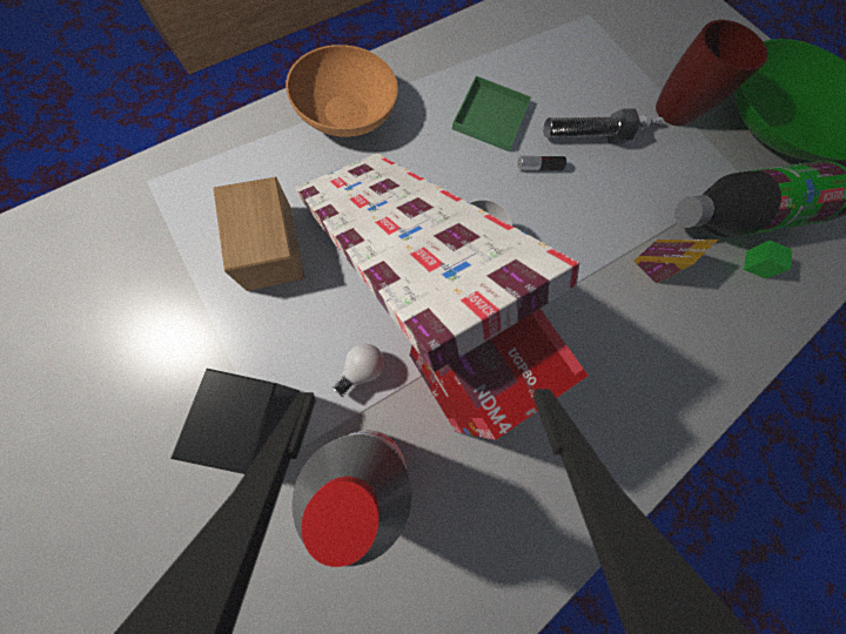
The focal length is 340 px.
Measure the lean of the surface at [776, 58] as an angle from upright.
About 42°.
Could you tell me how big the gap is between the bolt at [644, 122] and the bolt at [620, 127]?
About 2.2 cm.
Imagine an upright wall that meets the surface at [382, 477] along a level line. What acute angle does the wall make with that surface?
About 31°.
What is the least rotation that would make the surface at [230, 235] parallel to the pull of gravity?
About 90°.
